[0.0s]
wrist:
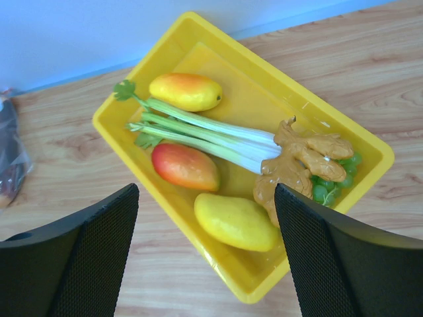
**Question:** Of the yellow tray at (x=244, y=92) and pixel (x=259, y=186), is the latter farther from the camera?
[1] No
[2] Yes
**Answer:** [1] No

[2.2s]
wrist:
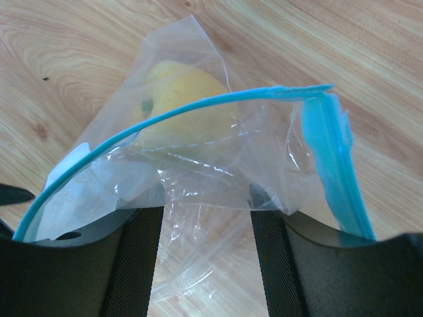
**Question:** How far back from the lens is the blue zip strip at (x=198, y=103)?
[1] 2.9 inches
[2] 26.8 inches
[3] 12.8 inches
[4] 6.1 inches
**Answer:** [4] 6.1 inches

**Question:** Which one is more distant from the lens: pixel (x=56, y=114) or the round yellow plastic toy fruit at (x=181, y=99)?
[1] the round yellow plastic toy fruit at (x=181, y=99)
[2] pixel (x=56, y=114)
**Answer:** [2] pixel (x=56, y=114)

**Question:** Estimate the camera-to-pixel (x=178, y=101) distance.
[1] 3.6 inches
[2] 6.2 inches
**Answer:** [2] 6.2 inches

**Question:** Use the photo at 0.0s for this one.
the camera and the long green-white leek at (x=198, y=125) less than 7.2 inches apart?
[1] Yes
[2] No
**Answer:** [2] No

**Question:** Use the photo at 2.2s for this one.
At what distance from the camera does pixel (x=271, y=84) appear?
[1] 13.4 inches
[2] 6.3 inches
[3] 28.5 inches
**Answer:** [2] 6.3 inches

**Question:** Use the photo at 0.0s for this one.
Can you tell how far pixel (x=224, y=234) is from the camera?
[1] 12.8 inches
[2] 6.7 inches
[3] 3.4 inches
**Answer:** [1] 12.8 inches

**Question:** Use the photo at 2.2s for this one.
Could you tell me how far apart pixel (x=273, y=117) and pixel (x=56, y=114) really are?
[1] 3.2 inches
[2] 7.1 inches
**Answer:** [2] 7.1 inches

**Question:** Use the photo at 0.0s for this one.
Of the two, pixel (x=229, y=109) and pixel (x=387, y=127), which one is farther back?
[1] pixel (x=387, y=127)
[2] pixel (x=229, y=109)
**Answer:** [2] pixel (x=229, y=109)

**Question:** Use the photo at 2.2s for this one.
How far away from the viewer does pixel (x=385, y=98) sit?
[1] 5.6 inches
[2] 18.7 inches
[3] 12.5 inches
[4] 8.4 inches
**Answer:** [1] 5.6 inches

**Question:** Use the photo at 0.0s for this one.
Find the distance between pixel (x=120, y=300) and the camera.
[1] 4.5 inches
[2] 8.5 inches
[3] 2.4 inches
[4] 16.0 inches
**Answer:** [4] 16.0 inches

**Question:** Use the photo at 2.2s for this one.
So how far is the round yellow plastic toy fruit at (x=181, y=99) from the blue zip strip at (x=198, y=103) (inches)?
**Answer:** 0.4 inches

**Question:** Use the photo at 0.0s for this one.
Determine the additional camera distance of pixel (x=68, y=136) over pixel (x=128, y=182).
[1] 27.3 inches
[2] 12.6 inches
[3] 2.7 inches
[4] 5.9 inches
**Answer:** [3] 2.7 inches

